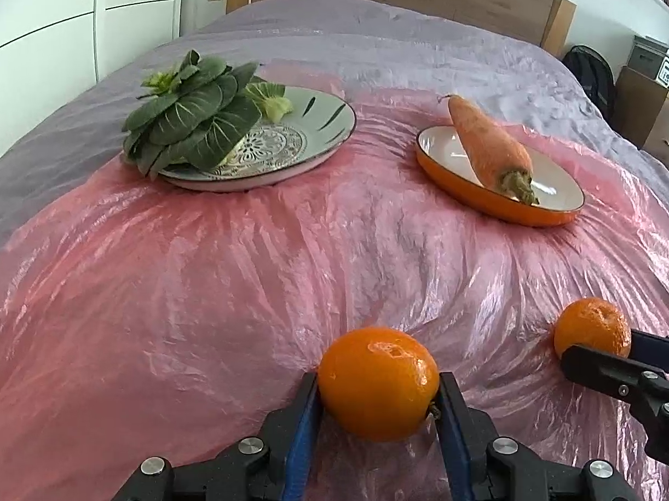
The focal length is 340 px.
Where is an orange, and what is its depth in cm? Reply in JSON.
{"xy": [378, 376], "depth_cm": 9.9}
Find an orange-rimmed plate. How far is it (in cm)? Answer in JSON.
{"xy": [442, 157], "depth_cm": 26.9}
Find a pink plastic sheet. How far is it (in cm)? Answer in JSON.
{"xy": [146, 319], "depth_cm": 11.8}
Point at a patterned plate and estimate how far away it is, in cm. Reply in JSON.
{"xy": [286, 149], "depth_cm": 26.5}
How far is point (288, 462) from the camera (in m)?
0.07
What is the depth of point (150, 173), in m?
0.19
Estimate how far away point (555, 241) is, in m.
0.23
